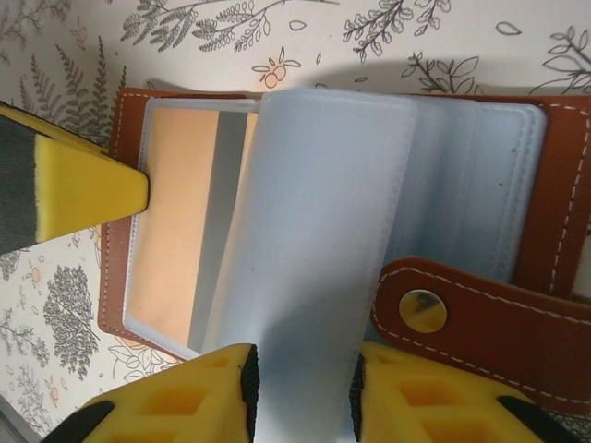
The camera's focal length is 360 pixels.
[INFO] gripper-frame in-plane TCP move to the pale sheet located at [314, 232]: 0.1 inches to the right and 1.3 inches up
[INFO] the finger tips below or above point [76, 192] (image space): below
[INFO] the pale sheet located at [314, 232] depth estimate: 3.4 inches
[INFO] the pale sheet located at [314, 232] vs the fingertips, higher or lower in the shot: higher
